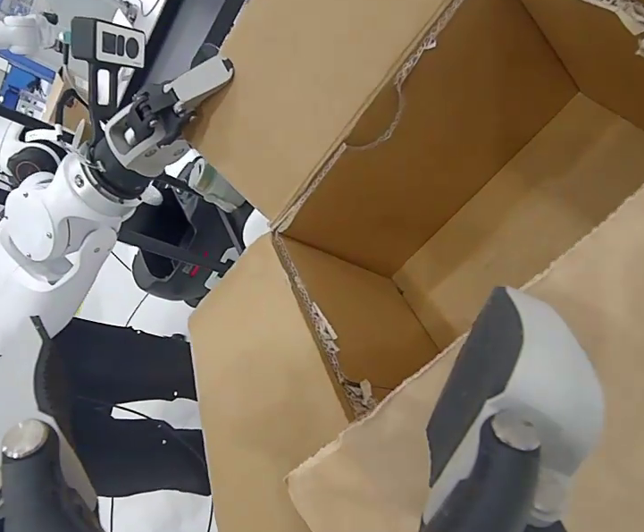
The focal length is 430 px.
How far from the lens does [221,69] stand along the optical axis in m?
0.332

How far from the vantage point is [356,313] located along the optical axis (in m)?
0.341

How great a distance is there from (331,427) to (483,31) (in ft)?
0.895

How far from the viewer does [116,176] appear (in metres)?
0.380

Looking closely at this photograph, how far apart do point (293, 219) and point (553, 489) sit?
28.4cm

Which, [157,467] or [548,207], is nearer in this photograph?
[548,207]

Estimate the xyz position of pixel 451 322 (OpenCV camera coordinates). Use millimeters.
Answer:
(109, 54, 387)

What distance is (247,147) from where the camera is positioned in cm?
34.7

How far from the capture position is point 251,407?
0.292 m

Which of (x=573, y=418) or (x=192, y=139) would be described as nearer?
(x=573, y=418)

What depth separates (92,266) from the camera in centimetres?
44.5

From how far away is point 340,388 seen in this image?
25.5 centimetres

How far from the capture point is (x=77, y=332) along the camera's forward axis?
72.6 centimetres

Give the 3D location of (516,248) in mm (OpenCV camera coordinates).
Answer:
(156, -10, 365)

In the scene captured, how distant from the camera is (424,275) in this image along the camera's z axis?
421mm

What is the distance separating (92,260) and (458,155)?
37.9cm

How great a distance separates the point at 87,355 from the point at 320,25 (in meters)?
0.667

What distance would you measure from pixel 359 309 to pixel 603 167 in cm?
21.2

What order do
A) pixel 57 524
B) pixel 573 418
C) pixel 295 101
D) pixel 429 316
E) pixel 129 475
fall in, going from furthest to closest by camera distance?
pixel 129 475, pixel 429 316, pixel 295 101, pixel 573 418, pixel 57 524

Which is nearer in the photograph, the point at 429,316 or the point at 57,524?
the point at 57,524

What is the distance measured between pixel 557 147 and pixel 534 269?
103 mm

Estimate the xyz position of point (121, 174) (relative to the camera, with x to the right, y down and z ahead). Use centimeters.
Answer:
(-18.7, -7.9, 37.9)

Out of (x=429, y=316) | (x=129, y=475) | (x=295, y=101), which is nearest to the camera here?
(x=295, y=101)
